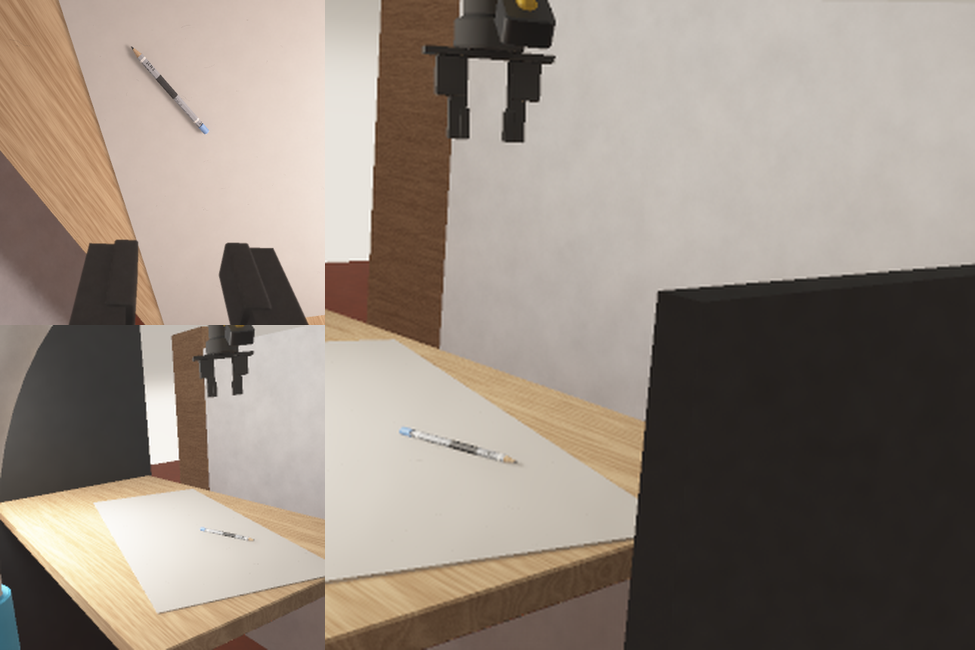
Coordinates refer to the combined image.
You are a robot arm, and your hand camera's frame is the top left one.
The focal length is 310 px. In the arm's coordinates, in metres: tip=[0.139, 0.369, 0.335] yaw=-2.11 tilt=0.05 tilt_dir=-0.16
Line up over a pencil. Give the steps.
Pencil: pixel (170, 91)
Spot straight below the gripper: (166, 88)
Error right in the image ≈ 0.005 m
Error up in the image ≈ -0.003 m
Image right, in the arm's axes = (cos(yaw), sin(yaw)) = (cos(-2.11), sin(-2.11)) = (-0.513, -0.858)
Image up, in the arm's axes = (-sin(yaw), cos(yaw)) = (0.858, -0.513)
Move = error right × image right + error up × image up = 0.005 × (-0.513, -0.858) + (-0.003) × (0.858, -0.513) = (-0.005, -0.003) m
Target = tip + move = (0.139, 0.369) + (-0.005, -0.003) = (0.134, 0.366) m
Length of the move = √((-0.005)² + (-0.003)²) = 0.006 m
Already lined up (within 0.02 m)? 0.006 < 0.02, so yes
